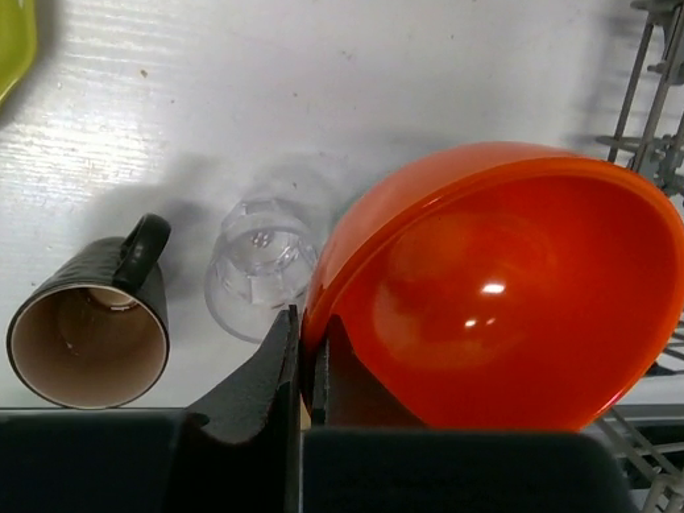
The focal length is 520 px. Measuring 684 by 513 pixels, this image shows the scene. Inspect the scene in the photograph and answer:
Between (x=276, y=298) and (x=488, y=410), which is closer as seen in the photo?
(x=488, y=410)

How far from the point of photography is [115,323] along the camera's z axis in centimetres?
29.1

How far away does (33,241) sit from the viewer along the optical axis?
28.3 cm

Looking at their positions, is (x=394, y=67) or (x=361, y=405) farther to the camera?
(x=394, y=67)

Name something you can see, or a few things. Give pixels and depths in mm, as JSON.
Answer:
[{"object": "bowl", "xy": [509, 290], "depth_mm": 185}]

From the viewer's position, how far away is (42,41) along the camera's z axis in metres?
0.246

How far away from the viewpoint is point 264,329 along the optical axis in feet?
1.111

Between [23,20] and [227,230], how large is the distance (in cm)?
14.0

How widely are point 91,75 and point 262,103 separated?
8.7 cm

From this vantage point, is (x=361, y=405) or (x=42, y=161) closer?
(x=361, y=405)

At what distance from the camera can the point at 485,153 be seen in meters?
0.123

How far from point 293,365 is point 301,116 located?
210 mm

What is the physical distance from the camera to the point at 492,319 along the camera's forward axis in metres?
0.188

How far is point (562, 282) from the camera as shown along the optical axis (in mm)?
177

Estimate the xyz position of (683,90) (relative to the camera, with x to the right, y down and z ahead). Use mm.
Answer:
(218, -106, 329)

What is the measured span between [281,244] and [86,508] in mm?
286

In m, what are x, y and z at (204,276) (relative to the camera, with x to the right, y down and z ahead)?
(-0.084, 0.012, 0.315)

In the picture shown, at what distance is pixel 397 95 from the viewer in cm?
29.4
